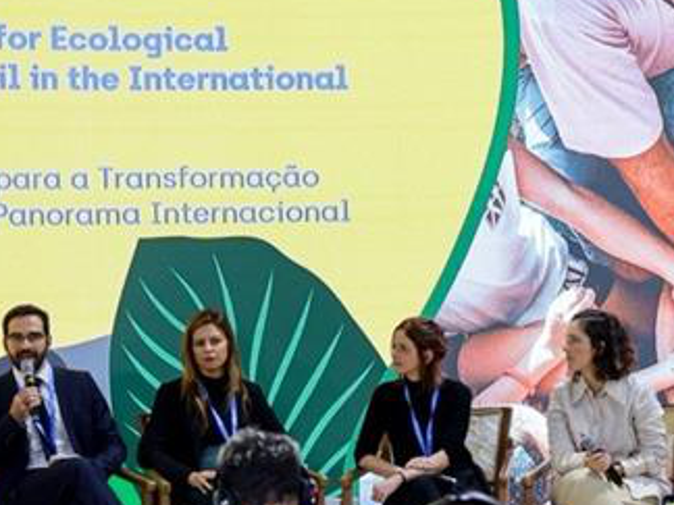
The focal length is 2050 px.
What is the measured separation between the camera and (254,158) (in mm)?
8126

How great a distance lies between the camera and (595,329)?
717cm

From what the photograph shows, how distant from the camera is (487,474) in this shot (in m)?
7.37

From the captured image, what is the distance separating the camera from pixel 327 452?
8.05 meters

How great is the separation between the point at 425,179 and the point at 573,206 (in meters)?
0.60

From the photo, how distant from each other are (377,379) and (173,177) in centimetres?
113

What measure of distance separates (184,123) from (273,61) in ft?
1.42

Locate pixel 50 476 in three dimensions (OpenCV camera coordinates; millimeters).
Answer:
(-945, 744, 6797)

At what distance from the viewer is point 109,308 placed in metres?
8.03

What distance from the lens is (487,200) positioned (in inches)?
320

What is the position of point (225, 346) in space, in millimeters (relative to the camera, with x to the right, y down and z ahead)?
(-380, 321, 7025)

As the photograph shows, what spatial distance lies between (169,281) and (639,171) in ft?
6.21

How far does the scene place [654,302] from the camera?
26.3 feet

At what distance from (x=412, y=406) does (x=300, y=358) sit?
3.53ft

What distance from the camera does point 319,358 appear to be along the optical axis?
8.09m

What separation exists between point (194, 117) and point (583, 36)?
1.56 m

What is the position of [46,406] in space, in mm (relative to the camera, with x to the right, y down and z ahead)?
(-989, 526, 7022)

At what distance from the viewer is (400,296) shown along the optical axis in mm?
8140
